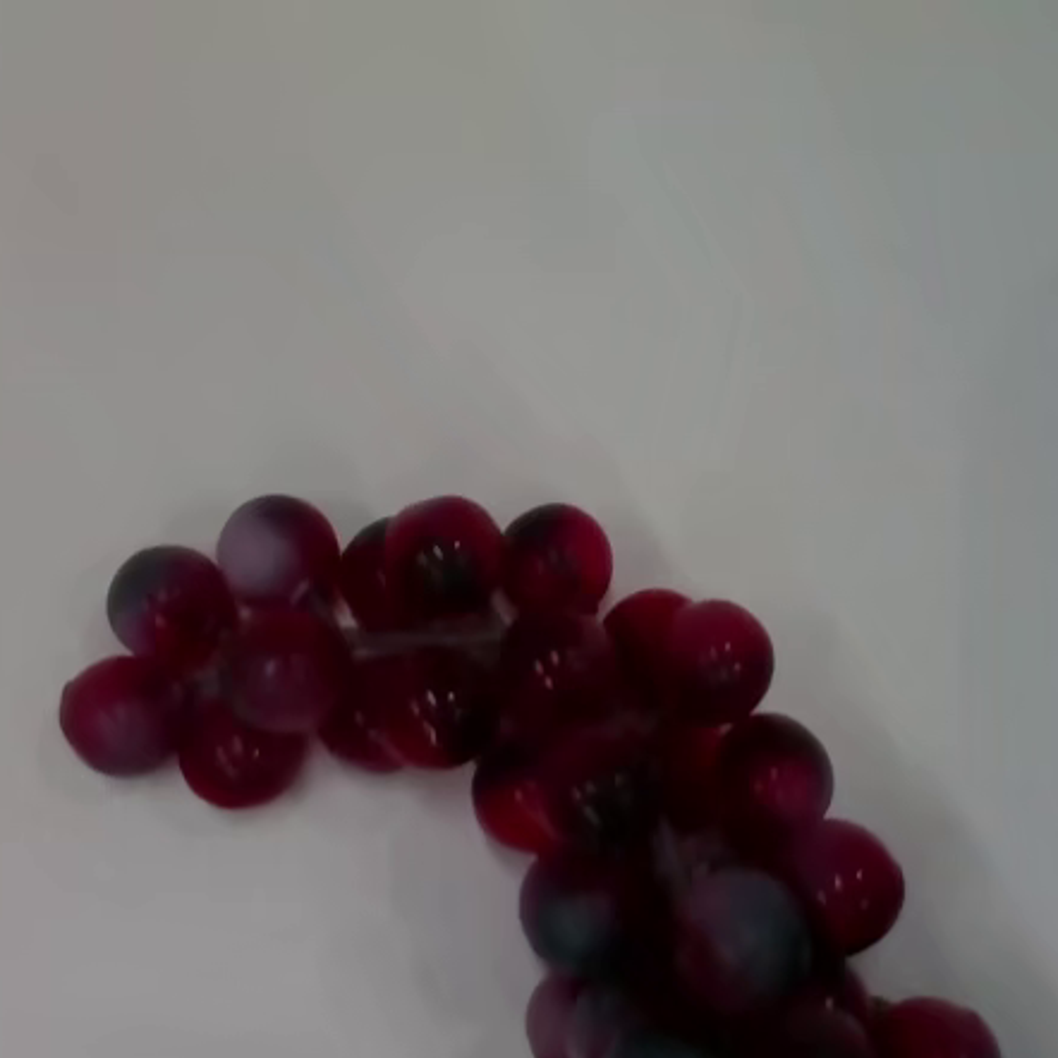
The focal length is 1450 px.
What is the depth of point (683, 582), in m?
0.250
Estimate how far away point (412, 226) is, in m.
0.265
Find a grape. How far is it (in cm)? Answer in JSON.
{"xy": [123, 707], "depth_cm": 22.7}
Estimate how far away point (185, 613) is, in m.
0.230
